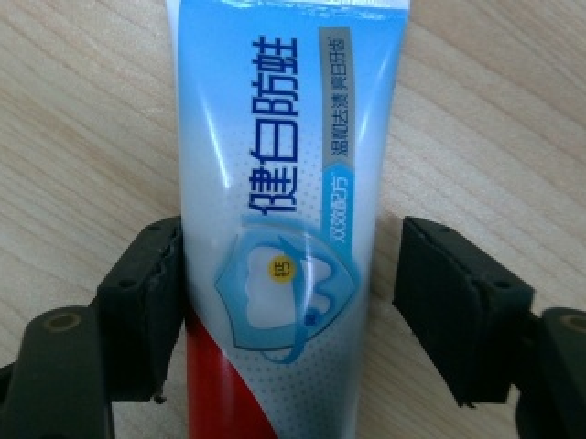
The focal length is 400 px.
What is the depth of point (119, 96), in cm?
10.3
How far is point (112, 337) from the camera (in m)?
0.064
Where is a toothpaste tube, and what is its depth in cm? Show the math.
Location: (284, 64)
Edges: (184, 219), (374, 219)
Size in the image = 374 − 184 = 190 px
Real size ≈ 3.9 cm
Depth = focal length × real size / size in the image = 400 × 3.9 / 190 = 8.2 cm
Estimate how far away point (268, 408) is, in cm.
7.3
